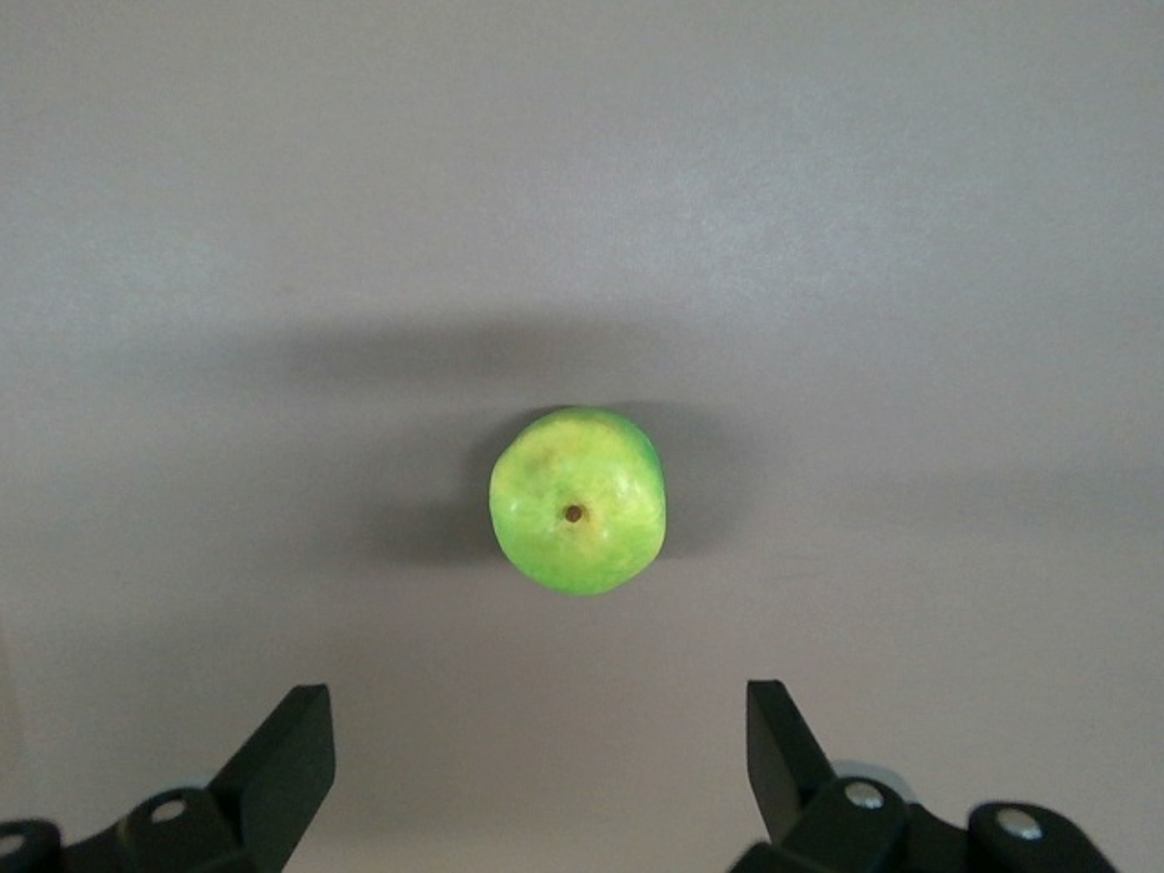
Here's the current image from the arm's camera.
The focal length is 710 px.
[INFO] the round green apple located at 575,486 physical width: 7.3 centimetres
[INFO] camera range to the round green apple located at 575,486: 28.7 centimetres
